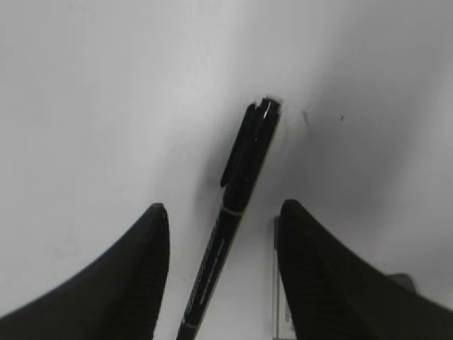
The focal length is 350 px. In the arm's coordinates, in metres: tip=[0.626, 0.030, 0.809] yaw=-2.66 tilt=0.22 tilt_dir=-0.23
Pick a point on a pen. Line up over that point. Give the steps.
Pen: at (233, 212)
Where the gripper would land: (230, 209)
Gap right in the image ≈ 0.001 m
Gap up in the image ≈ -0.002 m
Image right, in the arm's axes = (cos(yaw), sin(yaw)) = (cos(-2.66), sin(-2.66)) = (-0.886, -0.463)
Image up, in the arm's axes = (-sin(yaw), cos(yaw)) = (0.463, -0.886)
Move = gap right × image right + gap up × image up = 0.001 × (-0.886, -0.463) + (-0.002) × (0.463, -0.886) = (-0.002, 0.001) m
New position = tip + move = (0.626, 0.030) + (-0.002, 0.001) = (0.624, 0.031) m
Distance to move = √((-0.002)² + 0.001²) = 0.002 m
Lined up already (within 0.02 m)? 0.002 < 0.02, so yes
